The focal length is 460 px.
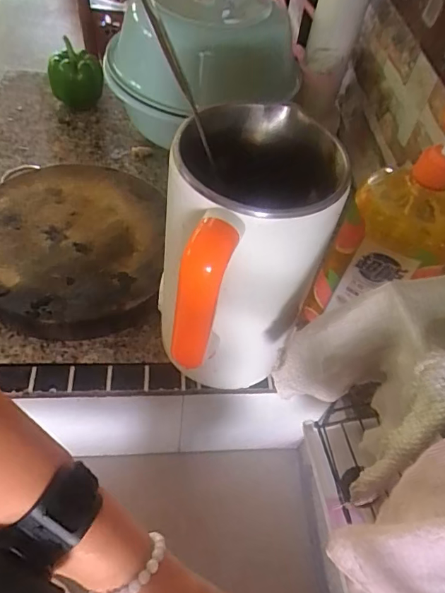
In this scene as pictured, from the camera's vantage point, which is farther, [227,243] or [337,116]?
[337,116]

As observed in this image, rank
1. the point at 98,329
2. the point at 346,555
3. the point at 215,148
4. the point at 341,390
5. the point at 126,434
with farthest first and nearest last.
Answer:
the point at 126,434
the point at 98,329
the point at 215,148
the point at 341,390
the point at 346,555

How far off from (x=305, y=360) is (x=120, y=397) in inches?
9.61

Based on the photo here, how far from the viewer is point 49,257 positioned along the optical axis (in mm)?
544

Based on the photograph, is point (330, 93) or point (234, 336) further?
point (330, 93)

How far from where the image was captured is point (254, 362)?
0.47 metres

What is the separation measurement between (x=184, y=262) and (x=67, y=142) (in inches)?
20.65

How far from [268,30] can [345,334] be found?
0.54 metres

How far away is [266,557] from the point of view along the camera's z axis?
1.977 feet

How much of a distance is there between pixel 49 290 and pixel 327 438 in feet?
1.13

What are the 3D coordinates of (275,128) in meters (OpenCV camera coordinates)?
(0.045, -0.144, 0.390)

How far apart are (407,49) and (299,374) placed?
0.47 m

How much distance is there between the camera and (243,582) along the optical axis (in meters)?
0.59

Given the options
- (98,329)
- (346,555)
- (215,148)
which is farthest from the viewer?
(98,329)

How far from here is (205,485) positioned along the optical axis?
25.37 inches

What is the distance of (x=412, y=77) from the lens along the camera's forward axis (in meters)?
0.57

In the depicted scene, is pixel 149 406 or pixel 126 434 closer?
pixel 149 406

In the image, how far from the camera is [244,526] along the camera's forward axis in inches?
24.53

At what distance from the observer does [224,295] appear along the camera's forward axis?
14.04 inches

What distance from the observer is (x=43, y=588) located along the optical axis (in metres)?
0.26

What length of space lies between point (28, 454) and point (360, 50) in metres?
0.74

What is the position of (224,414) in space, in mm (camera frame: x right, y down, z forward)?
(2, 147, 568)

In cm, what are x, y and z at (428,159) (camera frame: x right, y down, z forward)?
(17.7, -11.8, 39.4)
